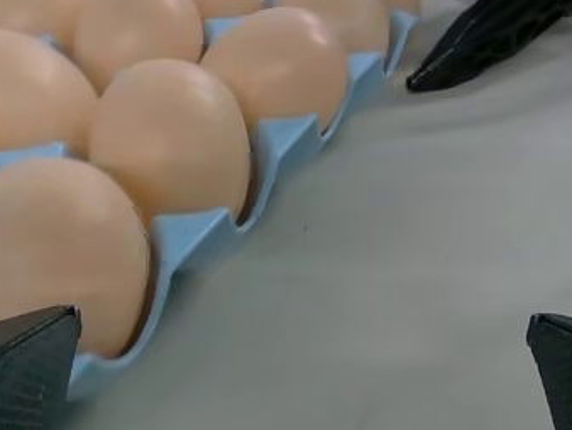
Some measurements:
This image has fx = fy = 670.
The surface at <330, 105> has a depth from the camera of 20.2cm.
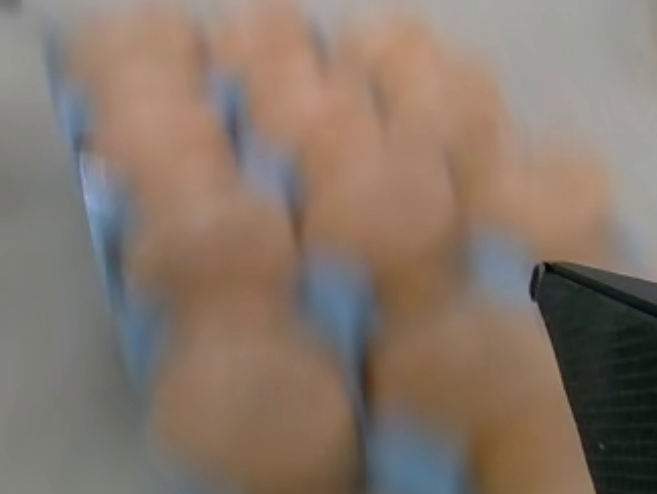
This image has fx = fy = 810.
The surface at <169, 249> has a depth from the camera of 19.1cm.
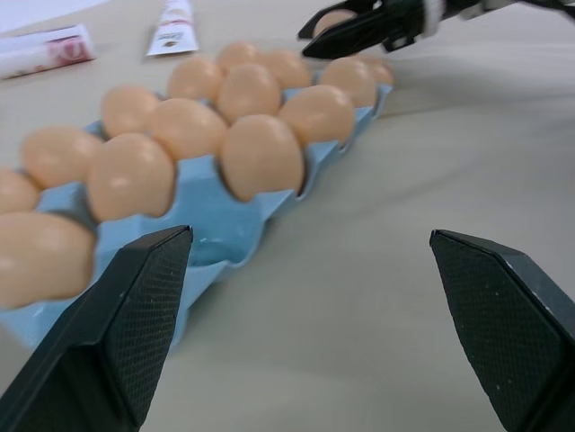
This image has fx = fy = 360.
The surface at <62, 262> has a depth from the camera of 14.6cm.
